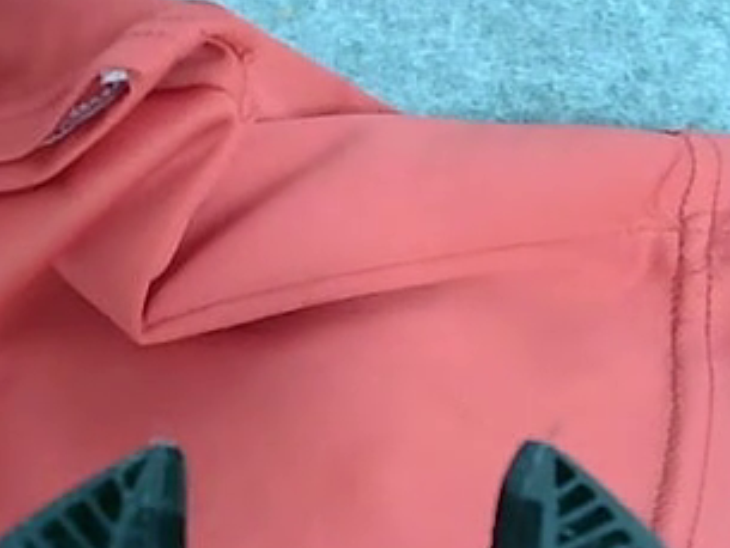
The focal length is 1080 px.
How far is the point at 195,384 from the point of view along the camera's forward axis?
20.5cm

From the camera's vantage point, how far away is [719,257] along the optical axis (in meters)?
0.243

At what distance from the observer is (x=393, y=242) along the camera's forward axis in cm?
22.0

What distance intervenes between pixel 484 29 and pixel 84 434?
0.474 feet

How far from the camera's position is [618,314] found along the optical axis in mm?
233

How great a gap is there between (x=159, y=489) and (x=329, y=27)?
0.171m

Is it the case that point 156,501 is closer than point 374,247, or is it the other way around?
point 156,501

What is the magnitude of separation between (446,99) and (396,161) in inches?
1.70

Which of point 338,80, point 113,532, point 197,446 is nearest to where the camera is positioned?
point 113,532

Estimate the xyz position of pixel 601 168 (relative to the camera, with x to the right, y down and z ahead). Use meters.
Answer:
(0.052, -0.023, 0.240)

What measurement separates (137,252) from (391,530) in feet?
0.233

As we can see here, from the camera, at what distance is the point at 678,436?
0.225 metres

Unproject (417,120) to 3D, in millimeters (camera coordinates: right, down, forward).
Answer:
(11, -33, 236)

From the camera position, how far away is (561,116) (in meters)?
0.264

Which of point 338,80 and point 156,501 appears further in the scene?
point 338,80

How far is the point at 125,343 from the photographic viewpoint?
19.9 centimetres

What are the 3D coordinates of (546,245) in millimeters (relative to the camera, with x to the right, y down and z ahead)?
(39, -6, 232)

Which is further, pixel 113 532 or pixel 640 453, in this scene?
pixel 640 453

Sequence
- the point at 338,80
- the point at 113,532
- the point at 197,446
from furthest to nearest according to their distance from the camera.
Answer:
the point at 338,80, the point at 197,446, the point at 113,532

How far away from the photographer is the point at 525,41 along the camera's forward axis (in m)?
0.273

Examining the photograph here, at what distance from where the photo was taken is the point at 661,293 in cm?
23.9

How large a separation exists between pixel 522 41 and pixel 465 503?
0.408 feet

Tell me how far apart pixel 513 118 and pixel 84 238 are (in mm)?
113
